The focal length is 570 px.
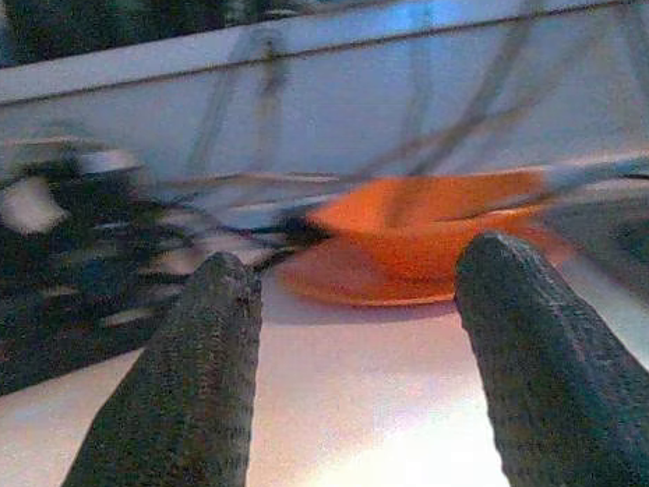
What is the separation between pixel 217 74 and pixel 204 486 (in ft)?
2.013

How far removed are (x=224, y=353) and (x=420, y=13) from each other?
0.588m

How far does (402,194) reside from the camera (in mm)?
551

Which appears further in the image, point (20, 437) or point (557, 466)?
point (20, 437)

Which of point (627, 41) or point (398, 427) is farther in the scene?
point (627, 41)

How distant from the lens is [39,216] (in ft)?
1.811

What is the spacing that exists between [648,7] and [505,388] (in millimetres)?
648

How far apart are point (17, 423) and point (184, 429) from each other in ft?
1.102

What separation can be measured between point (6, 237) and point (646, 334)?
55.6cm

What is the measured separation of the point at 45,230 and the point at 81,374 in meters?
0.225

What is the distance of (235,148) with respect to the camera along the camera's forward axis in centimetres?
65.8

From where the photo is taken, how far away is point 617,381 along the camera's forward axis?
0.064 m

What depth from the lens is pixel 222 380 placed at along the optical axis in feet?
0.238

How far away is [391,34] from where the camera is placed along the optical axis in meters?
0.602

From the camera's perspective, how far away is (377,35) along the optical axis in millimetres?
603

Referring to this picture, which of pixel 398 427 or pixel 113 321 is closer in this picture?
pixel 398 427

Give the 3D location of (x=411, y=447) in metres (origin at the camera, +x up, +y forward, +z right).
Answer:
(-0.095, 0.263, 0.040)

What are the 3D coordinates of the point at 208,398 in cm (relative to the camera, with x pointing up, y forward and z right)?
(-1.9, 6.8, -1.4)

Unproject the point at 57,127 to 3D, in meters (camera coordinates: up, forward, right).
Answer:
(0.136, 0.666, -0.315)

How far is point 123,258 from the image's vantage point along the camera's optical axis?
1.386 ft

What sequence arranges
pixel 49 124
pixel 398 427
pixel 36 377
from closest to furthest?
1. pixel 398 427
2. pixel 36 377
3. pixel 49 124

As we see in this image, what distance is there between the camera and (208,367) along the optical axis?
7.1 centimetres

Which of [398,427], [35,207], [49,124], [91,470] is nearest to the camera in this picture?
[91,470]
